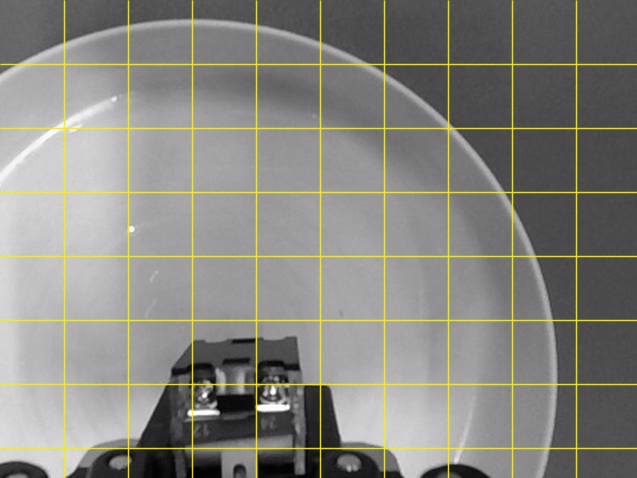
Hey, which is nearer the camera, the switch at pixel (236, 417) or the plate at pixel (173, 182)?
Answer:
switch
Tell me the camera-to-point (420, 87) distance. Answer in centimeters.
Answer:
17.0
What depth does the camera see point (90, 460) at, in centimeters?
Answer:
12.4
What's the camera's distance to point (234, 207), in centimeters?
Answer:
16.2
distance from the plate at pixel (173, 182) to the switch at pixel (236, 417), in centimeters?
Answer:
7.0
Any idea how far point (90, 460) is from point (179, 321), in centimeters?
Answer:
4.8
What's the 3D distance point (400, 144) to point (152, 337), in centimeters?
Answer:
8.8
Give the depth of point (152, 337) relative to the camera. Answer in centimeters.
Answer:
16.4
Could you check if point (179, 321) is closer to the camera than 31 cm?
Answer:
Yep
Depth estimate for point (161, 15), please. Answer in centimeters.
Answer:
16.3
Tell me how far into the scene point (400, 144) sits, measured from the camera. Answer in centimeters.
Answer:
15.8
